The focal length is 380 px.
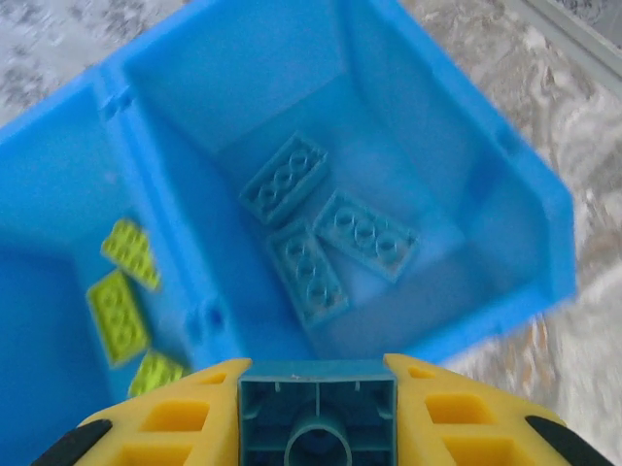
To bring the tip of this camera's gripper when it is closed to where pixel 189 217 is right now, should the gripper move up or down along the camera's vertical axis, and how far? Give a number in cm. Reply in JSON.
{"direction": "up", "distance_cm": 4.3}

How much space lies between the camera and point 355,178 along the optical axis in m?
0.28

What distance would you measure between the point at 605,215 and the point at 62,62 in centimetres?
45.6

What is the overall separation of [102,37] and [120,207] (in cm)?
16.8

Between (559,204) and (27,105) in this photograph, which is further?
(27,105)

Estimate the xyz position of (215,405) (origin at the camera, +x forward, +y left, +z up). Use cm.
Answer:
(6.8, 1.8, -3.1)

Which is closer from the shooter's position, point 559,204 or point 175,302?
point 559,204

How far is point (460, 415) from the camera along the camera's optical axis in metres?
0.07

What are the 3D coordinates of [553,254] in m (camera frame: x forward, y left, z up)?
(0.160, -0.103, -0.009)

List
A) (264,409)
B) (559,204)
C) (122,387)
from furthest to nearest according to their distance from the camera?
(122,387) > (559,204) > (264,409)

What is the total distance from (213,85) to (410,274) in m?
0.18

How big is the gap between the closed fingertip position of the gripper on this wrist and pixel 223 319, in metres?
0.08

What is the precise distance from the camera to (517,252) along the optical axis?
18.9cm

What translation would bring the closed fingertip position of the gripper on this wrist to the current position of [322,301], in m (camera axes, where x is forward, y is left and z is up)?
(0.153, -0.005, -0.009)

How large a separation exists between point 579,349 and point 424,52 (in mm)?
191

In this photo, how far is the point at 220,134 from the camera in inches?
11.74

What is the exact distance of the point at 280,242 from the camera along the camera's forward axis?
264 mm

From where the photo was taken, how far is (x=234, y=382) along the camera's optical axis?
0.08 m

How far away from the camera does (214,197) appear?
0.785ft

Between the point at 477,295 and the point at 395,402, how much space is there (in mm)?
195

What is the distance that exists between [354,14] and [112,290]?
0.26 m

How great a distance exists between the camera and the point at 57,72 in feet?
1.16

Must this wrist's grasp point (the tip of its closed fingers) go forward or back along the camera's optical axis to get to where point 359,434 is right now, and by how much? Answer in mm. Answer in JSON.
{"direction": "back", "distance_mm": 22}

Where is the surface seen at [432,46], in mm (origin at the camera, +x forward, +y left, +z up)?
(172, -55, 86)

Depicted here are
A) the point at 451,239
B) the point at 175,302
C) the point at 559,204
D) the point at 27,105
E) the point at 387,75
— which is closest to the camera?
the point at 559,204

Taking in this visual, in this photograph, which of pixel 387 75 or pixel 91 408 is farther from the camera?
pixel 91 408

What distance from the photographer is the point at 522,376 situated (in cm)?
22.5
